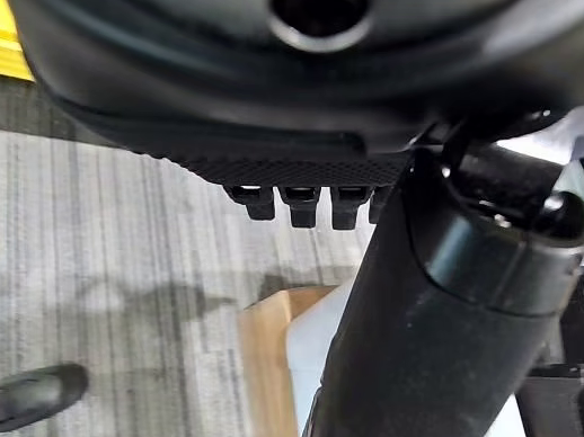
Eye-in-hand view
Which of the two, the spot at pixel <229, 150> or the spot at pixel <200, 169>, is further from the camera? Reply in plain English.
From the camera's viewpoint, the farther of the spot at pixel <229, 150> and the spot at pixel <200, 169> is the spot at pixel <200, 169>.
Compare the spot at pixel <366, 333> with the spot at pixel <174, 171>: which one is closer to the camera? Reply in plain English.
When the spot at pixel <366, 333> and the spot at pixel <174, 171> are compared by distance to the camera, the closer is the spot at pixel <366, 333>.
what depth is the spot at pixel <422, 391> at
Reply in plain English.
The camera is separated from the spot at pixel <422, 391> by 6.9 centimeters.
